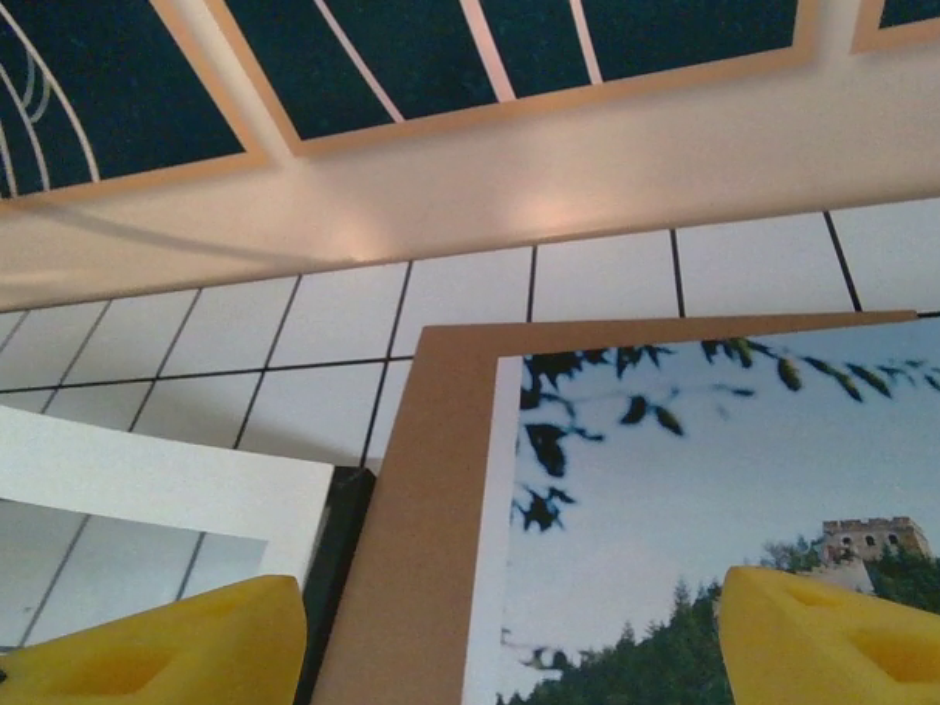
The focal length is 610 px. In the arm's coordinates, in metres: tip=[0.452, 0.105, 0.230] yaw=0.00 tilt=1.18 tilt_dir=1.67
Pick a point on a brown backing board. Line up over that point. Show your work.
Brown backing board: pixel (403, 544)
Where the gripper would land: below the picture
Gap right in the picture ~ -0.107 m
Gap up in the picture ~ 0.117 m
Picture right, in the arm's axes = (cos(yaw), sin(yaw)) = (cos(0.00), sin(0.00)) = (1.000, 0.000)
Picture up, in the arm's axes = (-sin(yaw), cos(yaw)) = (0.000, 1.000)
Move = gap right * picture right + gap up * picture up = -0.107 * (1.000, 0.000) + 0.117 * (0.000, 1.000) = (-0.107, 0.117) m
Goal = tip + move = (0.452, 0.105) + (-0.107, 0.117) = (0.345, 0.222) m
Length of the move = sqrt((-0.107)**2 + 0.117**2) = 0.159 m
Lined up before moving (within 0.02 m)? 0.159 >= 0.02, so no
